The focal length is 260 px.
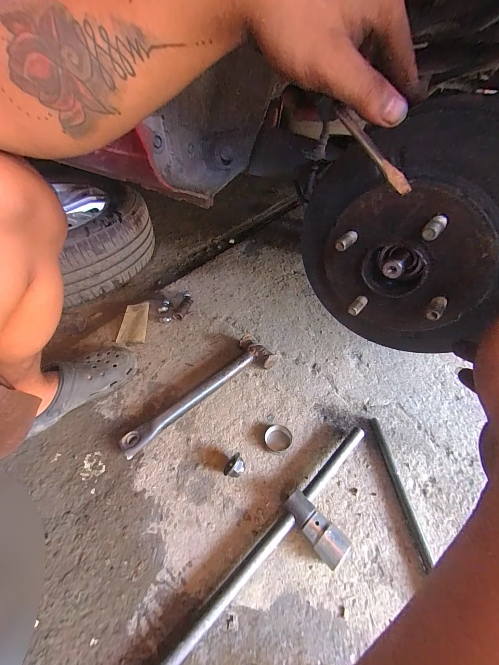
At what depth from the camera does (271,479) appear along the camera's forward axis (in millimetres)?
444

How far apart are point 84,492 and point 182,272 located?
2.155ft

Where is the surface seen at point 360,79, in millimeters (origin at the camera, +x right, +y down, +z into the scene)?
(67, -153, 160)

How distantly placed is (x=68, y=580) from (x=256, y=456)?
304mm

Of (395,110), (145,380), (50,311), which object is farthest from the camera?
(145,380)

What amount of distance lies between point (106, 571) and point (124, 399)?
27.5 cm

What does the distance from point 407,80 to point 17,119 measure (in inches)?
11.90

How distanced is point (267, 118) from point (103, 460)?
655 mm

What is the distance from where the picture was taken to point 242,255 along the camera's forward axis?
3.106 feet

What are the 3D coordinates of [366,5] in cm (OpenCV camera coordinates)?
(6.8, -18.9, 15.3)

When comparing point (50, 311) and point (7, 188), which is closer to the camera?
point (7, 188)

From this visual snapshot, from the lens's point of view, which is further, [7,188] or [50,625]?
[50,625]

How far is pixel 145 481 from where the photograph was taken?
1.443 ft

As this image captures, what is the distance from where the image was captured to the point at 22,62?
18.6 centimetres

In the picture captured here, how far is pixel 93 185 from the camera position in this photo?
2.844ft

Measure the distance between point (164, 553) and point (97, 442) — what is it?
8.81 inches

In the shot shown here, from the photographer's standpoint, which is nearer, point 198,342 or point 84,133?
point 84,133

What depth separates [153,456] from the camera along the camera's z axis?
0.468 m

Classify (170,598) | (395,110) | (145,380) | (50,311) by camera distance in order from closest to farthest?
(395,110) < (50,311) < (170,598) < (145,380)

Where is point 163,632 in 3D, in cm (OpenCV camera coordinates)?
(-10.5, 36.8, 32.5)

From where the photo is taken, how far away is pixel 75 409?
20.67 inches

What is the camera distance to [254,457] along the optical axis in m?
0.469

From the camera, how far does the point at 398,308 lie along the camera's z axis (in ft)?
0.888
